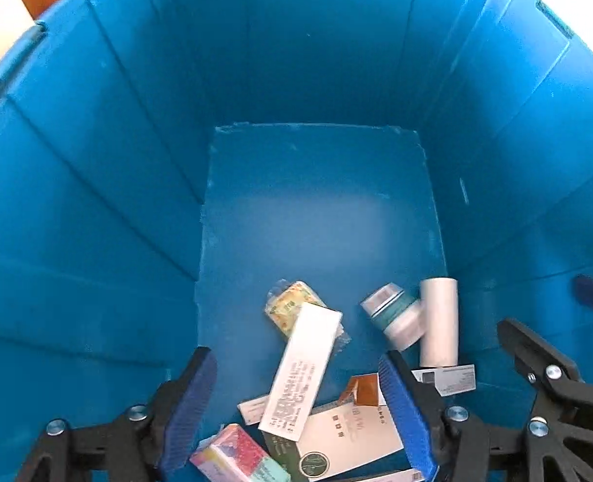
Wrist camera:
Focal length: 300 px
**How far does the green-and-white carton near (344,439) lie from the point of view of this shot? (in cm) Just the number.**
25.7

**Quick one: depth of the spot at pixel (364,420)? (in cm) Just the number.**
26.4

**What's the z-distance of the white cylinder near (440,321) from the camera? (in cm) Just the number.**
30.3

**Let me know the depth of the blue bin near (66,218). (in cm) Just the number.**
13.1

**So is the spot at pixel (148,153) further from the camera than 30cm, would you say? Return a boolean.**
False

